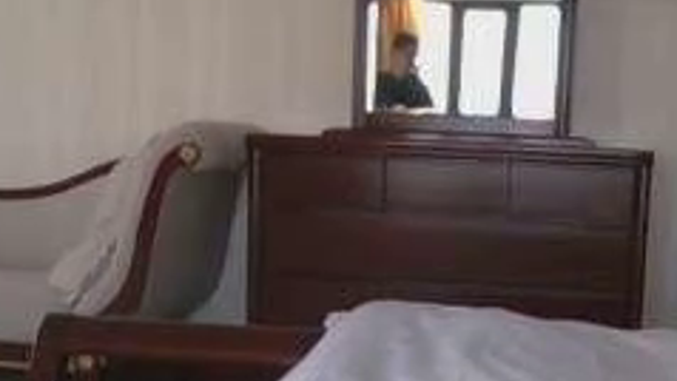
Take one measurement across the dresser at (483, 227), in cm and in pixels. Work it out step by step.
Physical size ≈ 114.6 cm
Opposite edges: (251, 227), (647, 227)
Apparent size = 647 − 251 = 396 px
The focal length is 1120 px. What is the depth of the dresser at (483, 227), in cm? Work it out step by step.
Depth = focal length × physical size ÷ apparent size = 1120 × 114.6 ÷ 396 = 324.1 cm
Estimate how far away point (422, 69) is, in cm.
361.9
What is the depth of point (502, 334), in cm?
153.6
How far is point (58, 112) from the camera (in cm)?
375.7
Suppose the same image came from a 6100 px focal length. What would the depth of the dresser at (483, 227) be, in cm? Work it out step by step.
Depth = focal length × physical size ÷ apparent size = 6100 × 114.6 ÷ 396 = 1765.3 cm
